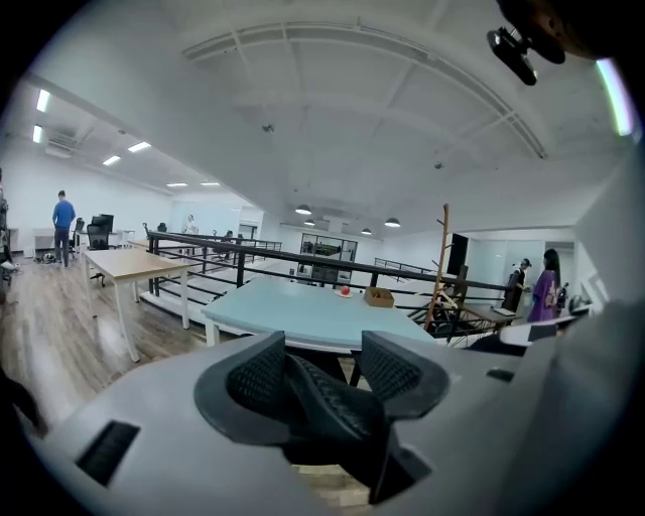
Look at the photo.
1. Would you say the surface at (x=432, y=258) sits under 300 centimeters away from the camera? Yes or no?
No.
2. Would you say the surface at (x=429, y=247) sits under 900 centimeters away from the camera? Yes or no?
Yes.
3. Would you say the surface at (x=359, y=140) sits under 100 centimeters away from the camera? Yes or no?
No.
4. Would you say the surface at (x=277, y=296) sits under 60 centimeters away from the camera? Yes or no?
No.
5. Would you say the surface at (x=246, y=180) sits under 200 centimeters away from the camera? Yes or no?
No.
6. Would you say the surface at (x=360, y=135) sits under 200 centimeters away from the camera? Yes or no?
No.
